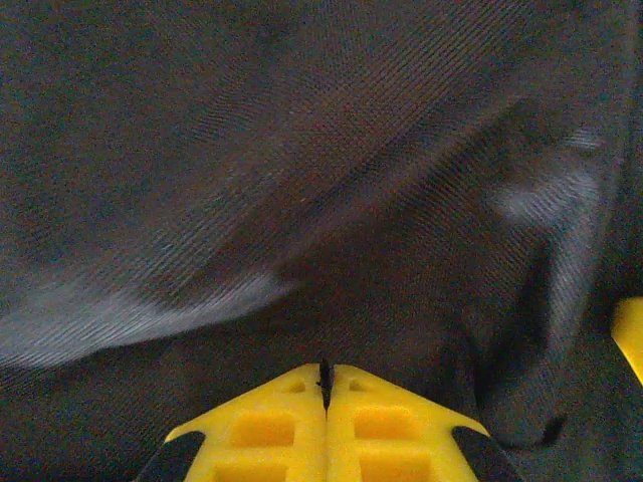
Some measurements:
Pixel column 239, row 333 is how far from the camera, in cm?
Roughly 10.9 centimetres
Estimate the extra distance from the camera to pixel column 183, row 383 compared with pixel column 278, row 413. [cm]
Roughly 3.7 centimetres
Depth to pixel column 490, row 365, please. [cm]
Roughly 11.6 centimetres
